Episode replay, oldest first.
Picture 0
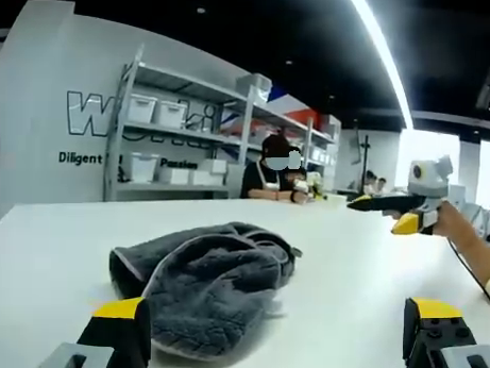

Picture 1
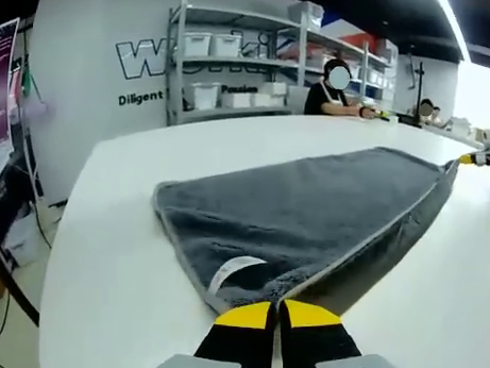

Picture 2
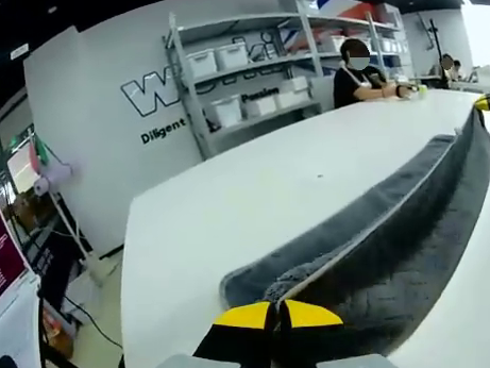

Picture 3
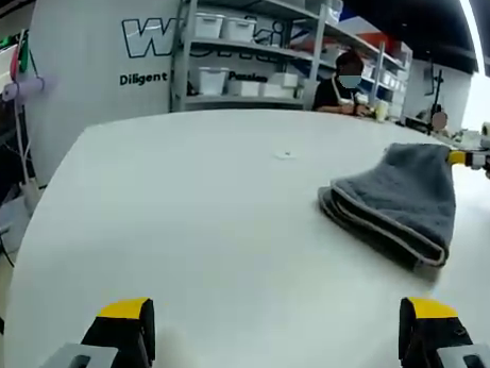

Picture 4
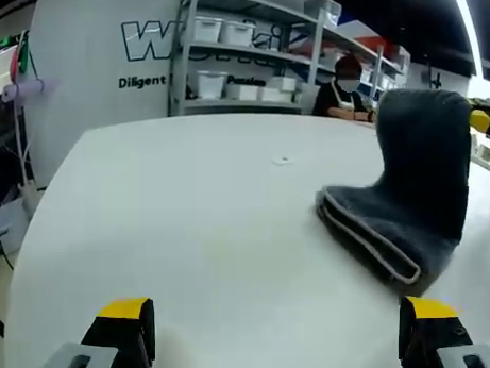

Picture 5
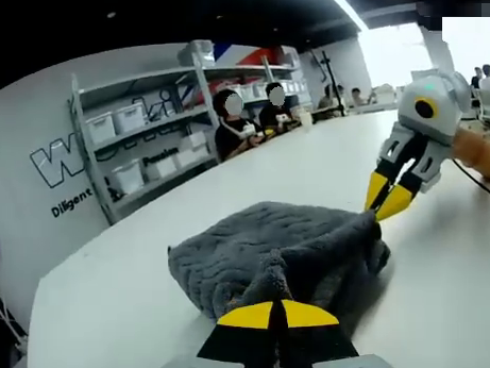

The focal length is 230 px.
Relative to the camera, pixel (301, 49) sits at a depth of 5.45 m.
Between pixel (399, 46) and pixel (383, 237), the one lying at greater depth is pixel (399, 46).
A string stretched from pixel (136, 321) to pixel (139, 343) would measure 0.05 m.
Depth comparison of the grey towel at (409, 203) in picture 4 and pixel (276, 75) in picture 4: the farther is pixel (276, 75) in picture 4.
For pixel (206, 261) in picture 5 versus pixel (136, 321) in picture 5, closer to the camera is pixel (206, 261) in picture 5.
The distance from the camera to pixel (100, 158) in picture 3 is 0.42 m.
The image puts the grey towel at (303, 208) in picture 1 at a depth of 0.28 m.
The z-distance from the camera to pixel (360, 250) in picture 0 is 0.54 m.
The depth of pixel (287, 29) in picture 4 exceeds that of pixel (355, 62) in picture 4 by 1.20 m.
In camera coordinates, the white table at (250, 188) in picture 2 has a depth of 0.57 m.
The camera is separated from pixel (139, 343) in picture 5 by 0.21 m.
